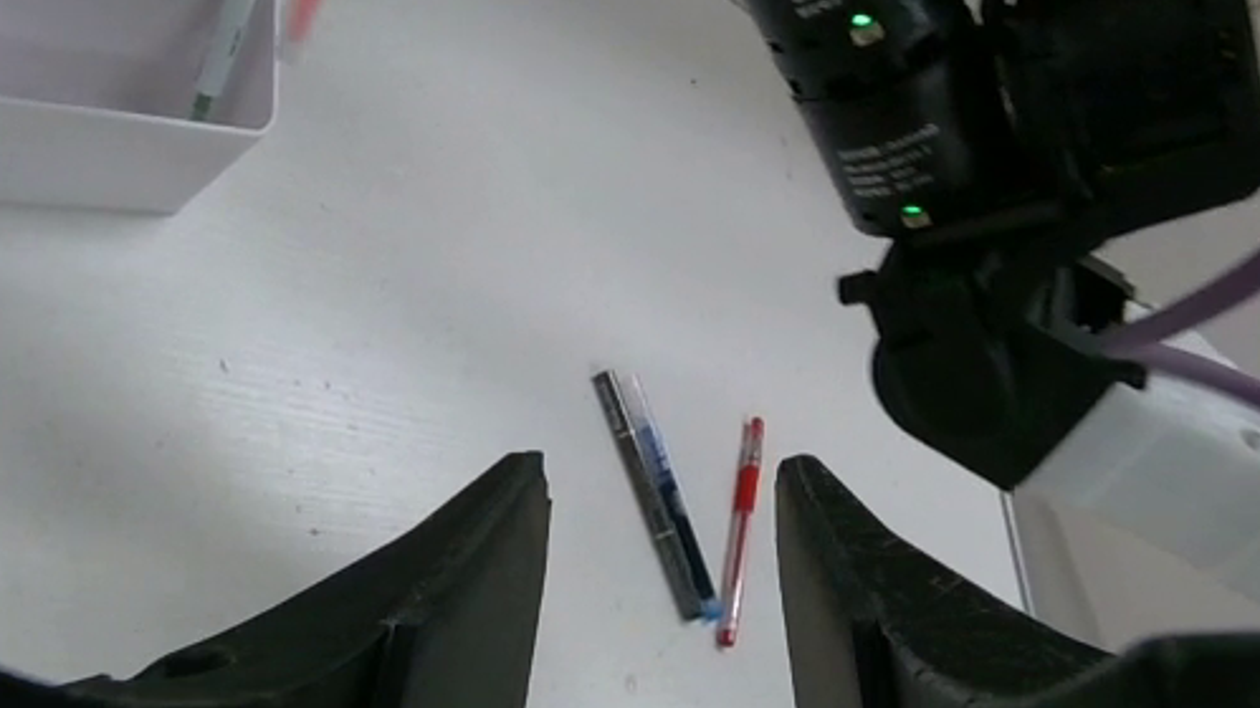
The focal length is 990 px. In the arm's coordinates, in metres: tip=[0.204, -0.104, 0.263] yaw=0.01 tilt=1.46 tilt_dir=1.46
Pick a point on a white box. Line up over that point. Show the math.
White box: at (41, 46)
Where the gripper would land: (65, 705)
Offset right in the image ≈ -0.078 m
Offset up in the image ≈ 0.198 m
Image right, in the arm's axes = (cos(yaw), sin(yaw)) = (cos(0.01), sin(0.01)) = (1.000, 0.010)
Image up, in the arm's axes = (-sin(yaw), cos(yaw)) = (-0.010, 1.000)
Move = offset right * image right + offset up * image up = -0.078 * (1.000, 0.010) + 0.198 * (-0.010, 1.000) = (-0.080, 0.197) m
New position = tip + move = (0.204, -0.104) + (-0.080, 0.197) = (0.124, 0.093) m
Length of the move = sqrt((-0.080)^2 + 0.197^2) = 0.213 m
Lined up before moving (within 0.02 m)? 0.213 >= 0.02, so no
